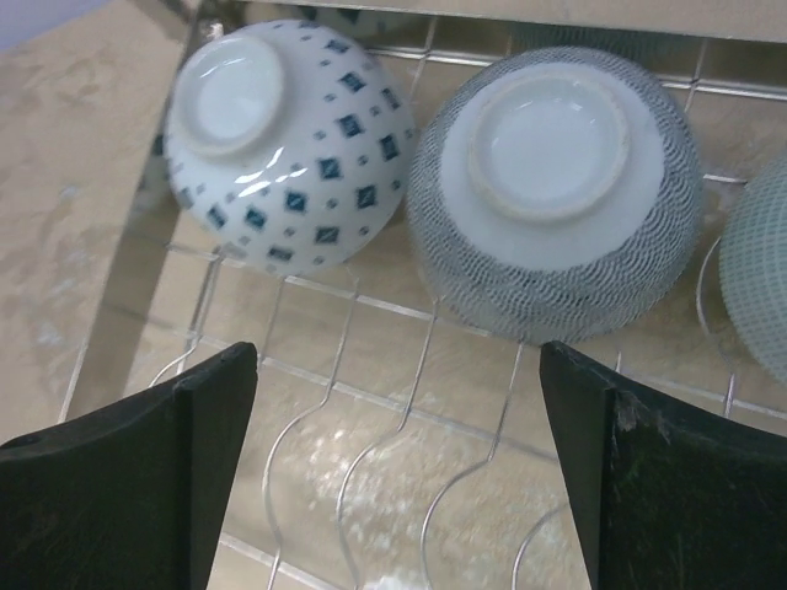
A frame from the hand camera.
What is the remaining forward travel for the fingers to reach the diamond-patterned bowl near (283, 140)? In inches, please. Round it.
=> roughly 3in
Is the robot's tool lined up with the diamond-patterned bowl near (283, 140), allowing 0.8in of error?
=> no
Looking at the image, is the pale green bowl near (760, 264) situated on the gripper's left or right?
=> right
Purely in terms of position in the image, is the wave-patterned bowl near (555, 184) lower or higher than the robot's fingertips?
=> higher
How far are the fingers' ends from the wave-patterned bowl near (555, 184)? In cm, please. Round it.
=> roughly 7cm
